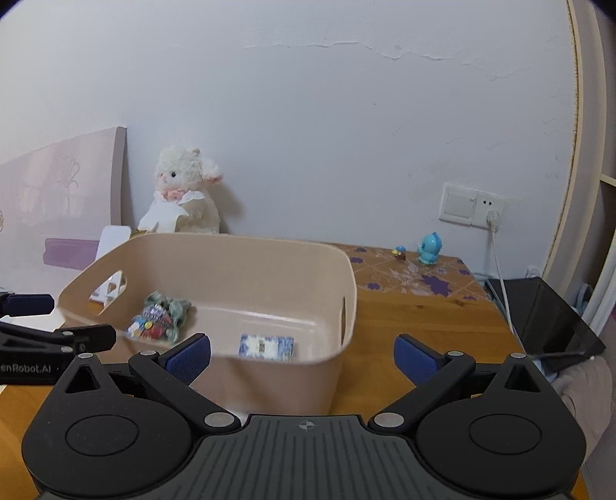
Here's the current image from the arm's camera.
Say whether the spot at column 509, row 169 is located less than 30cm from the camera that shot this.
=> no
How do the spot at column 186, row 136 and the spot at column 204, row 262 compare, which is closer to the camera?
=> The spot at column 204, row 262, I think.
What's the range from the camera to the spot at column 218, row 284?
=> Estimated at 38.8cm.
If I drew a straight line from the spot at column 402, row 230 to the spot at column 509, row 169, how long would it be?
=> Around 31.9cm, point to point.
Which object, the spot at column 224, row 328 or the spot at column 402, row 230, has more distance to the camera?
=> The spot at column 402, row 230 is the farther one.
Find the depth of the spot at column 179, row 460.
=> The spot at column 179, row 460 sits about 4.2cm away.
